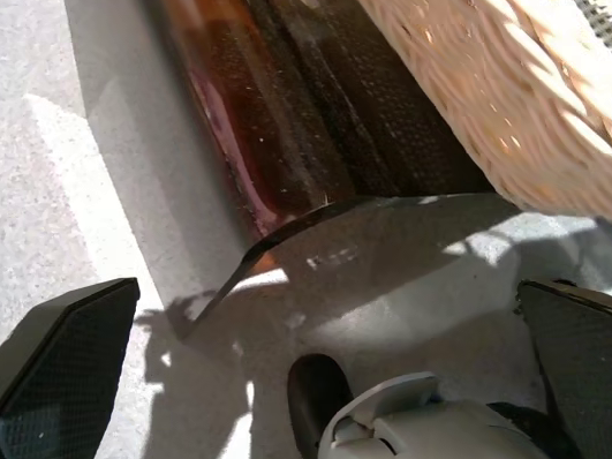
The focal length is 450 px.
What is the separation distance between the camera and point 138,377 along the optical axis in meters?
0.449

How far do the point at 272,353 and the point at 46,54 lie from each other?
42.9cm

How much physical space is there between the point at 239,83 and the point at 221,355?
36.5 centimetres

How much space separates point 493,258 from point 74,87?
0.524 m

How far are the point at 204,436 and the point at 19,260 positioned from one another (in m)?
0.265

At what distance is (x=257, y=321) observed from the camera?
19.12 inches

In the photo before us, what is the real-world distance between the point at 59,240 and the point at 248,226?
0.382 meters

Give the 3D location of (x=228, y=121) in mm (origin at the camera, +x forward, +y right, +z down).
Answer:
(165, -28, -39)

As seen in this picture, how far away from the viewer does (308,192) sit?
155 millimetres

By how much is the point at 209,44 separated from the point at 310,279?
36.3 cm

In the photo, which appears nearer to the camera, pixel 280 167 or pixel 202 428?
pixel 280 167

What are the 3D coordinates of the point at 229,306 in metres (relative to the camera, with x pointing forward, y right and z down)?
(0.485, -0.083, 0.083)

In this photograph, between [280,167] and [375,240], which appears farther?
[375,240]

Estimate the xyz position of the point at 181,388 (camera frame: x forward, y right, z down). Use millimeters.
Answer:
(455, -129, 164)

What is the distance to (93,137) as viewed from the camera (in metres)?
0.501

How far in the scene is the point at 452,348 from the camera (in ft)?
1.655

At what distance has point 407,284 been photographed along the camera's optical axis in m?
0.520

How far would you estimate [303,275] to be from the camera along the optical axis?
50.6cm

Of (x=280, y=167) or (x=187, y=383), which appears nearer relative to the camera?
(x=280, y=167)

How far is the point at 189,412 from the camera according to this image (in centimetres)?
45.0

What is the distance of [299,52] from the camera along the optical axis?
17.2 cm
